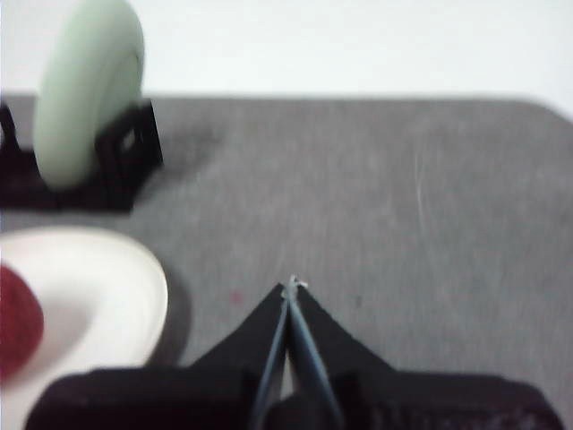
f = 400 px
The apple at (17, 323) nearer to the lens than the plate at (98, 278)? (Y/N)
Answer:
Y
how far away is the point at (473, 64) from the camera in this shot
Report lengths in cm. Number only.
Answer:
69.7
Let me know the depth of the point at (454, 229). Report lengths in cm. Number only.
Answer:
37.3
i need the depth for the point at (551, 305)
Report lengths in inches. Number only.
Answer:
11.5
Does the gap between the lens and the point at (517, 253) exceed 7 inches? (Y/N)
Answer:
Y
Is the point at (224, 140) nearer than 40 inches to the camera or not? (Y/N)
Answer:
Y
